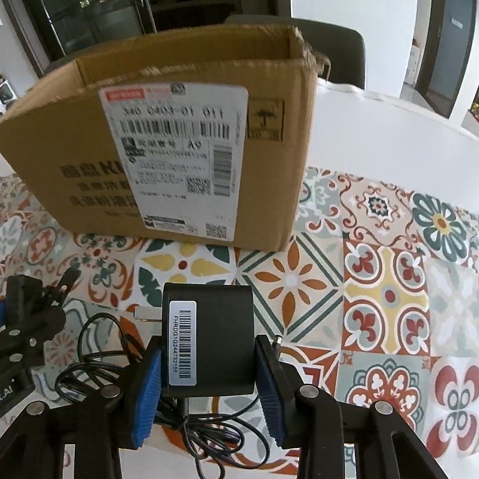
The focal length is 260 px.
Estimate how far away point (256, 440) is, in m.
0.15
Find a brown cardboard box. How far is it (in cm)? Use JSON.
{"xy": [54, 136], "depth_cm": 12.8}
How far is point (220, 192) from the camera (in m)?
0.16
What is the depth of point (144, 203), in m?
0.18
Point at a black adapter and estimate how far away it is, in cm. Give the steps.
Location: (208, 321)
Edges: (207, 284), (208, 396)
Size in pixels = √((208 - 207)² + (396 - 284)²) = 112 px
Real size ≈ 5.0 cm
Distance = focal length · real size / size in pixels = 260 · 5.0 / 112 = 11.6 cm
